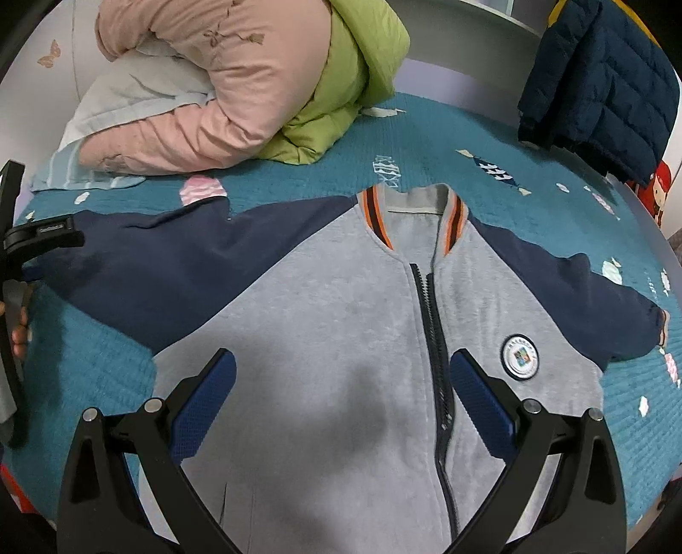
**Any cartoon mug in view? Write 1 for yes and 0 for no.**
0

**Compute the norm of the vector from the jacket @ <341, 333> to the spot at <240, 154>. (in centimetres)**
29.6 cm

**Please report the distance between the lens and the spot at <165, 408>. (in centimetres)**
6.5 cm

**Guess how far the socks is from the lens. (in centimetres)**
not in frame

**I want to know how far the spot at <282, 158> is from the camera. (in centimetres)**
38.6 cm

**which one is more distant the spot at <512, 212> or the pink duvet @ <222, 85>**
the spot at <512, 212>

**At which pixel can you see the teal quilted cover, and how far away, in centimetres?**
<448, 141>, 50.2 cm

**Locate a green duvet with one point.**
<354, 77>

